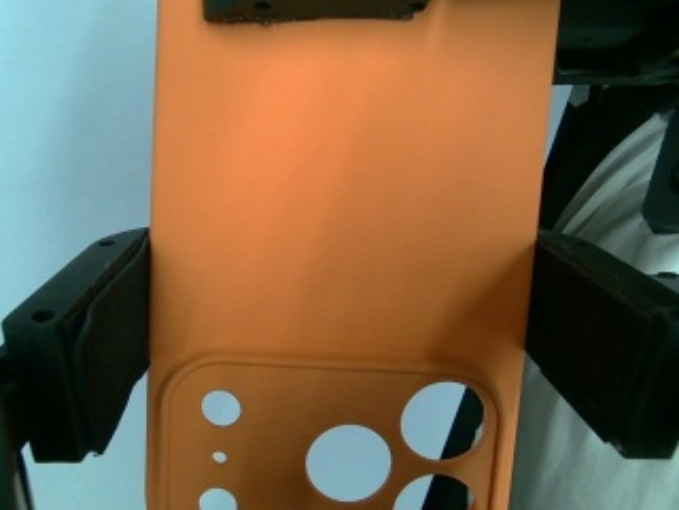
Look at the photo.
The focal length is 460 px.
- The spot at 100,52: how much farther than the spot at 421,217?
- I'd say 10.1 cm.
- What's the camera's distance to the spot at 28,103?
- About 17.8 cm from the camera.
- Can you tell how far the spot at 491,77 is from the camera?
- It's roughly 8.2 cm from the lens.
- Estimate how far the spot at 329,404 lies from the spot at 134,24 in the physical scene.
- That's roughly 18.3 cm.
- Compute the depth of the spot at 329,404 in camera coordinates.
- The camera is 8.4 cm from the spot at 329,404.
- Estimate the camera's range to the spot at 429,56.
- It's about 8.0 cm away.
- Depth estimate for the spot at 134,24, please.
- Around 18.8 cm.
